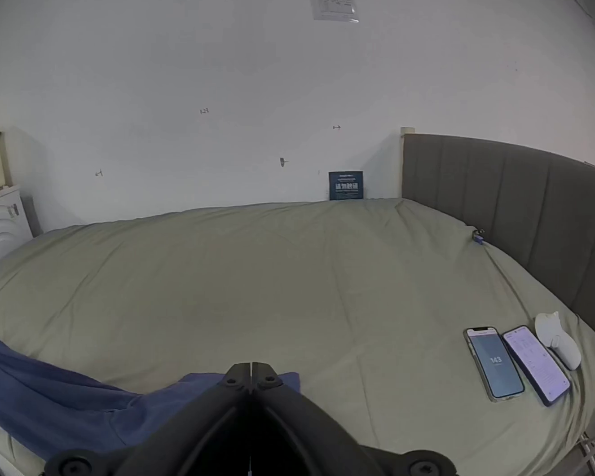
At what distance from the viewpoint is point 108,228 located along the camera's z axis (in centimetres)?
93.2

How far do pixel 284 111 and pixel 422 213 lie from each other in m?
0.737

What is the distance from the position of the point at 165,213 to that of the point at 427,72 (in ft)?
4.993

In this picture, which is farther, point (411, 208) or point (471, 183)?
point (411, 208)

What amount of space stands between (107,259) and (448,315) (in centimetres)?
89.6

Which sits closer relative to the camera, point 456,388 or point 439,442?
point 439,442

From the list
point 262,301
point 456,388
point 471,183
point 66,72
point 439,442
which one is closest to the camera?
point 439,442

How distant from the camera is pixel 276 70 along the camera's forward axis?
1022 millimetres

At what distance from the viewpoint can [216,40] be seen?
36.40 inches

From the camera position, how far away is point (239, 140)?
3.680 feet

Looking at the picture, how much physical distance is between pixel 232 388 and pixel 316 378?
10.49 inches

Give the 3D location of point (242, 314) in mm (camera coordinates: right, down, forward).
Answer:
(-94, 134, 424)

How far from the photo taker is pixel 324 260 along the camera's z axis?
1.984 ft

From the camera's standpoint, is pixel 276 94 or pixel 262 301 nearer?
pixel 262 301

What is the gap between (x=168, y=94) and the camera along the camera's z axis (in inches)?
38.87

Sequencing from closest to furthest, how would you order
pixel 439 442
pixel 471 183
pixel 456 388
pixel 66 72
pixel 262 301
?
pixel 439 442
pixel 456 388
pixel 262 301
pixel 471 183
pixel 66 72

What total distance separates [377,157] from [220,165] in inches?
30.41

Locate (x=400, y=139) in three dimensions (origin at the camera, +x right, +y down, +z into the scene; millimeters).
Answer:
(526, -487, 1170)

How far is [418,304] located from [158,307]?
19.68 inches

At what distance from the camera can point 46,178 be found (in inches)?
39.12

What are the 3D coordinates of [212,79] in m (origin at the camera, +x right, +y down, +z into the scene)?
(-0.358, -0.743, 0.997)

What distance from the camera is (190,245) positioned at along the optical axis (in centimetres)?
71.1

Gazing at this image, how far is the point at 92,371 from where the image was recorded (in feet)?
0.872
